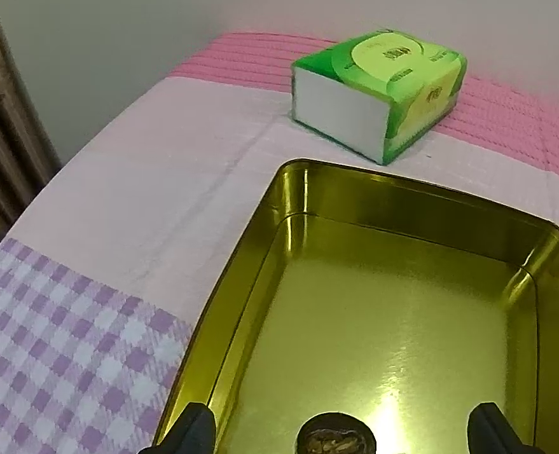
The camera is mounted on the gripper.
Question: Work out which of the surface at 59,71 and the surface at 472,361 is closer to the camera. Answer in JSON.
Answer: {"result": "surface at 472,361"}

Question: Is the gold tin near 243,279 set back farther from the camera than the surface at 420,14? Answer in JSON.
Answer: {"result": false}

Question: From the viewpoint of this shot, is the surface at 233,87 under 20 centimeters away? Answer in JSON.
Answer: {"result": false}

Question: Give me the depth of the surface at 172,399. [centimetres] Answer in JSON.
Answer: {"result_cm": 14.5}

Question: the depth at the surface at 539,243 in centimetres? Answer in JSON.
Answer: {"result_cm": 20.0}

